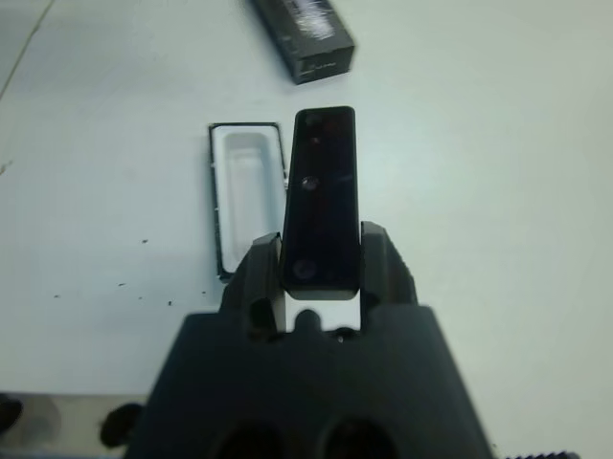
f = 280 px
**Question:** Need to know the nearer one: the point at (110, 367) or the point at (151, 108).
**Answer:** That would be the point at (110, 367).

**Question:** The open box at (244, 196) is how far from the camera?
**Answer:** Around 0.202 meters.

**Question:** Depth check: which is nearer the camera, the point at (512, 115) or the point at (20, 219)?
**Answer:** It's the point at (20, 219).

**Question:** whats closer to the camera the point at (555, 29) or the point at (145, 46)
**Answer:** The point at (145, 46), by the look of it.

